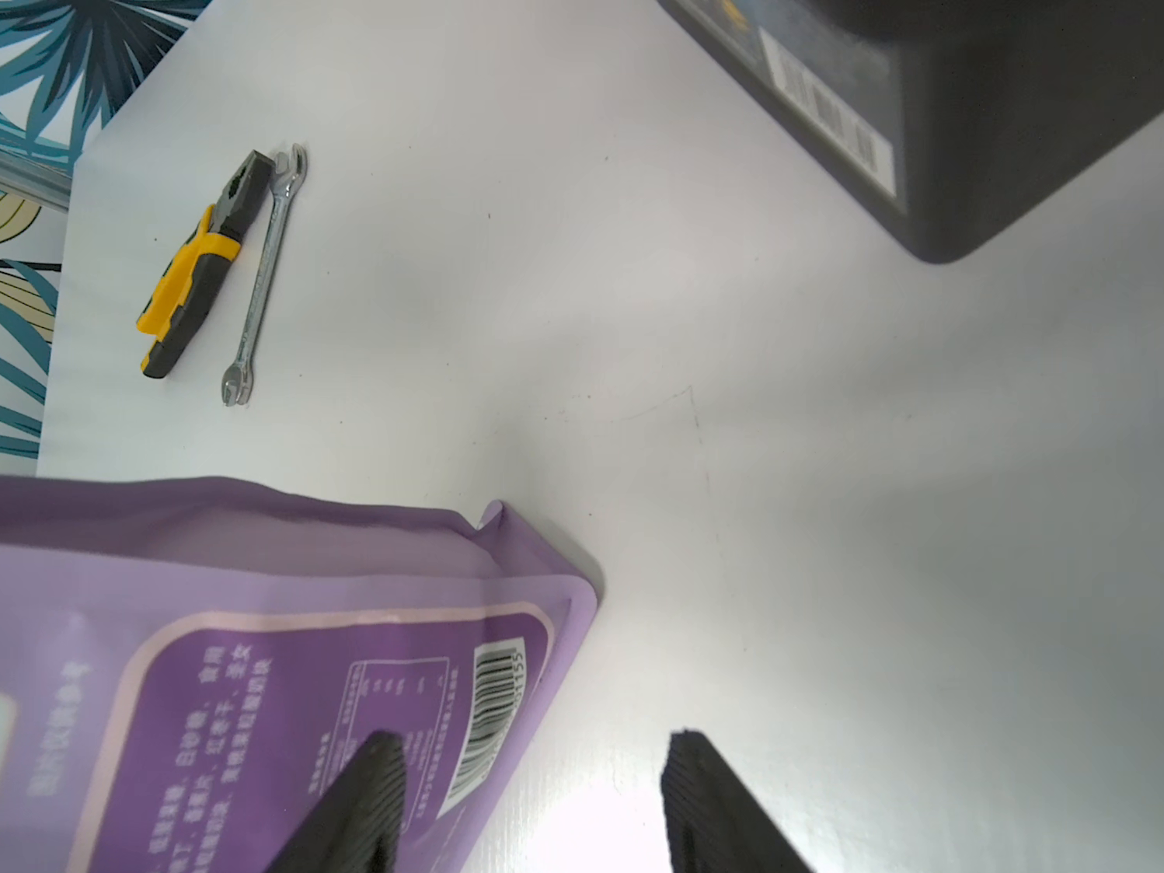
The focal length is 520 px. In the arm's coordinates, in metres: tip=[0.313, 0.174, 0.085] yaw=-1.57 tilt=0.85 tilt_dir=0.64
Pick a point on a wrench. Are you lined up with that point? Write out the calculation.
Wrench: at (266, 274)
Where the gripper would land if lowered straight down: (678, 683)
Error right in the image ≈ -0.243 m
Error up in the image ≈ 0.193 m
Image right, in the arm's axes = (cos(yaw), sin(yaw)) = (cos(-1.57), sin(-1.57)) = (0.001, -1.000)
Image up, in the arm's axes = (-sin(yaw), cos(yaw)) = (1.000, 0.001)
Move = error right · image right + error up · image up = -0.243 · (0.001, -1.000) + 0.193 · (1.000, 0.001) = (0.193, 0.243) m
Target = tip + move = (0.313, 0.174) + (0.193, 0.243) = (0.506, 0.417) m
Length of the move = √(0.193² + 0.243²) = 0.310 m
Lined up (within 0.02 m)? 0.310 ≥ 0.02, so no
